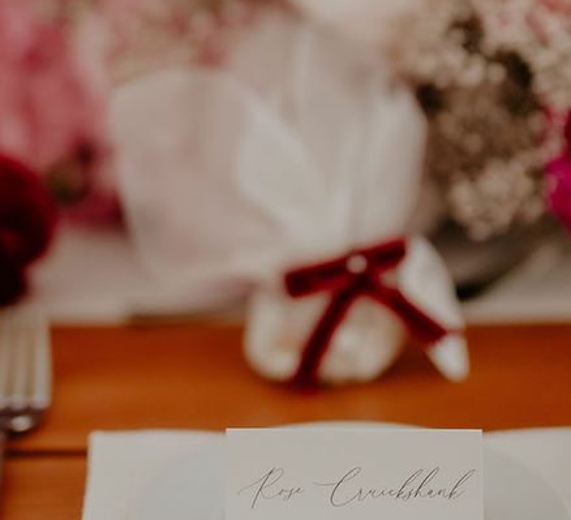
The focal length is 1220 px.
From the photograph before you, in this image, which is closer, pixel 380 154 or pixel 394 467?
pixel 394 467

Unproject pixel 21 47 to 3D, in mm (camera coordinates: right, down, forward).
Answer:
(-237, -191, 1105)

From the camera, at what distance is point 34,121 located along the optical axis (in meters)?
1.13

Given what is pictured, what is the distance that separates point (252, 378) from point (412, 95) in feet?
0.91

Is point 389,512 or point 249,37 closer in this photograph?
point 389,512

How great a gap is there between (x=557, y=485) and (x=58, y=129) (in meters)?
0.61

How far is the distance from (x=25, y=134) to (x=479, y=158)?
16.4 inches

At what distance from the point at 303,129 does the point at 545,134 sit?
193 millimetres

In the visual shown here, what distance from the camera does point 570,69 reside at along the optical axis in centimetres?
92

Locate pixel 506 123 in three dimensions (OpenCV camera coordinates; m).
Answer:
(0.18, -0.11, 0.99)

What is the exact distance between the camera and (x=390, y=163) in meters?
0.96

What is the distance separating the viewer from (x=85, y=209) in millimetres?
1170

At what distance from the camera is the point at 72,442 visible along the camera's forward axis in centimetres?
79

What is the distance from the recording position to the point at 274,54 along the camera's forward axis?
1.01 metres

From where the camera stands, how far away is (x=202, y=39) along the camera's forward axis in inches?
41.7

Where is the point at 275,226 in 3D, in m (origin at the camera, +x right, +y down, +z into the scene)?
(-0.01, -0.03, 0.96)

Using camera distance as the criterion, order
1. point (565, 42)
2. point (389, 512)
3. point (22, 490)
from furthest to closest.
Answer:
point (565, 42)
point (22, 490)
point (389, 512)

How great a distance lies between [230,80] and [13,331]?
27cm

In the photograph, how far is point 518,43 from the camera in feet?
3.06

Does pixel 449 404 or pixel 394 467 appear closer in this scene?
pixel 394 467

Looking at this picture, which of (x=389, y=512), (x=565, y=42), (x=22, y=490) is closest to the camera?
(x=389, y=512)

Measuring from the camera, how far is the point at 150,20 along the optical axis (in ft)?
3.51

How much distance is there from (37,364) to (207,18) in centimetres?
35
